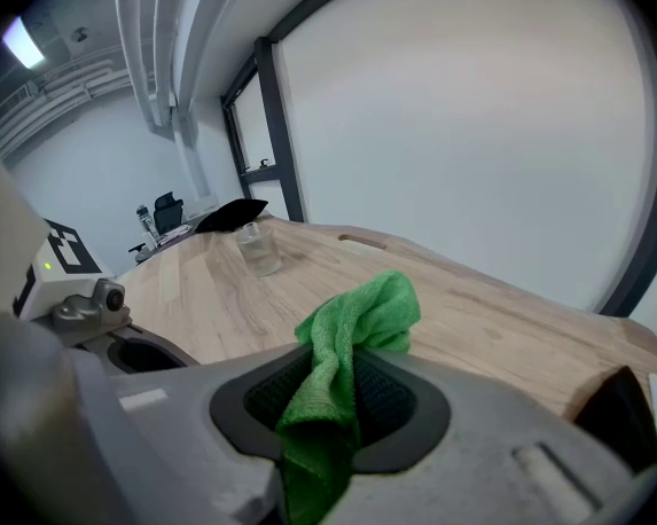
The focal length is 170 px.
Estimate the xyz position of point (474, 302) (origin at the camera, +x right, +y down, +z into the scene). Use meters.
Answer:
(0.192, 0.053, 0.184)

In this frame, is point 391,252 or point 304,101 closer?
point 391,252

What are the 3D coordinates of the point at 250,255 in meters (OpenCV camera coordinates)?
(-0.139, -0.013, 0.296)

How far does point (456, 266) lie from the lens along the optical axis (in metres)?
0.25

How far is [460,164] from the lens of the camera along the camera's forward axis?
1.399 ft

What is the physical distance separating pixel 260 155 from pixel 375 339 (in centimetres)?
160.7

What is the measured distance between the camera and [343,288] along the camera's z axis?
256 mm

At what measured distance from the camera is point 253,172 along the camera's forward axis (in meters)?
1.38

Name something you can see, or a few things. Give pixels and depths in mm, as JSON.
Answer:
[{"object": "cloth", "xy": [349, 320], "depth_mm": 100}]

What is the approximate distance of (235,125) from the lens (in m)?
1.30

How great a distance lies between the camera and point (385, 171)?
0.64 meters

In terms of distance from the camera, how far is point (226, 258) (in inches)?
16.08

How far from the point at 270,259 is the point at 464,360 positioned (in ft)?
1.05

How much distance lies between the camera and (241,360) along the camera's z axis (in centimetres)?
7.3

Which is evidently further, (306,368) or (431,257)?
(431,257)

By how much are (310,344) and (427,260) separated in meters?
0.26

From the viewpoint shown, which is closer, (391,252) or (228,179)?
(391,252)

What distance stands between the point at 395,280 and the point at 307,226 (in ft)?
1.36
